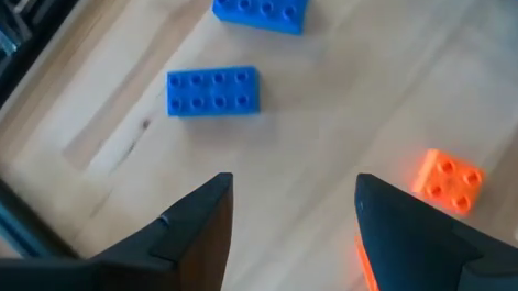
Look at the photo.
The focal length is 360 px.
Moving the orange block near x=448, y=182 only sideways to close the gap with the blue brick near x=260, y=0, does it go right or left? Return JSON. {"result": "left"}
If this photo were flipped vertically, which side of the orange block near x=448, y=182 would the blue brick near x=260, y=0 appear on, left or right? Return JSON. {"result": "left"}
